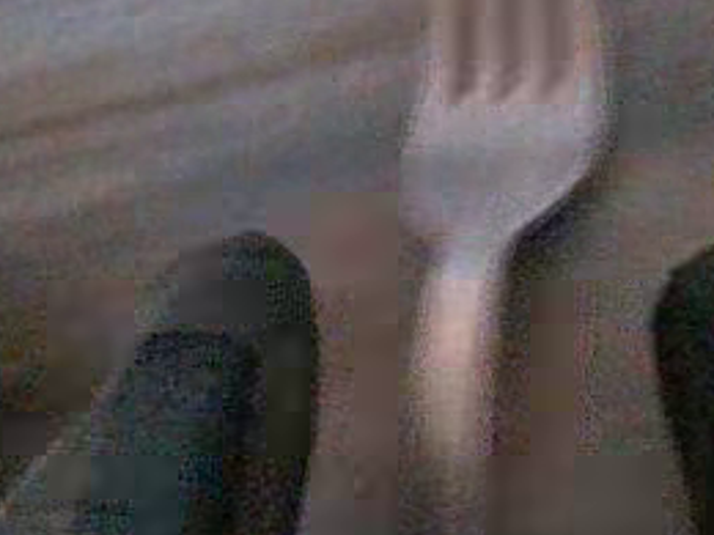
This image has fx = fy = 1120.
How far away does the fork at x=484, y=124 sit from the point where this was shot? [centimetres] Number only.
12.5
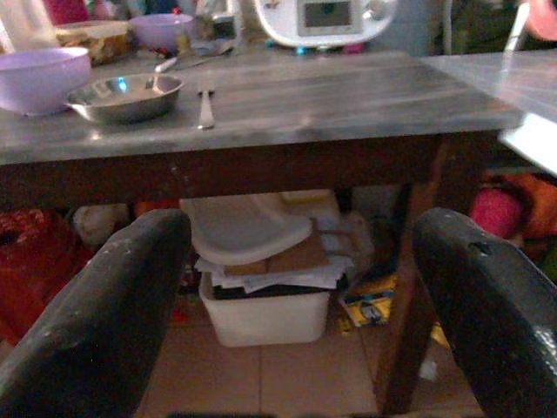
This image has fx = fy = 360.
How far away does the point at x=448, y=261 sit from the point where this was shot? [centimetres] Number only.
8.0
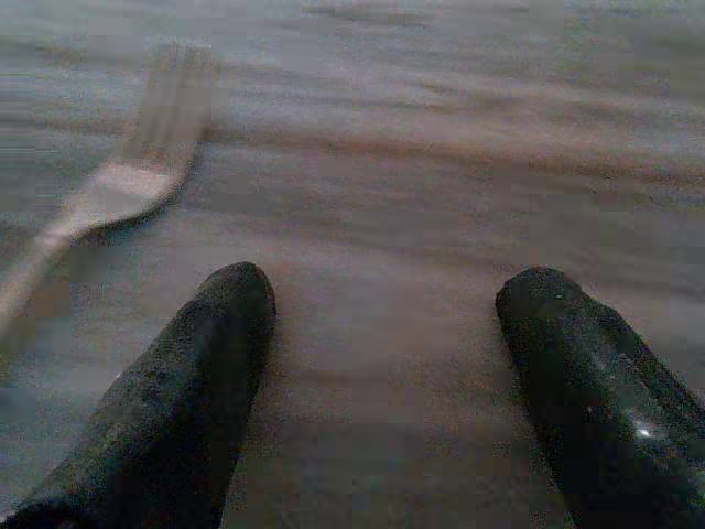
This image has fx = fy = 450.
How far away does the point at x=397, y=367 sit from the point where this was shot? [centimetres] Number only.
8.9
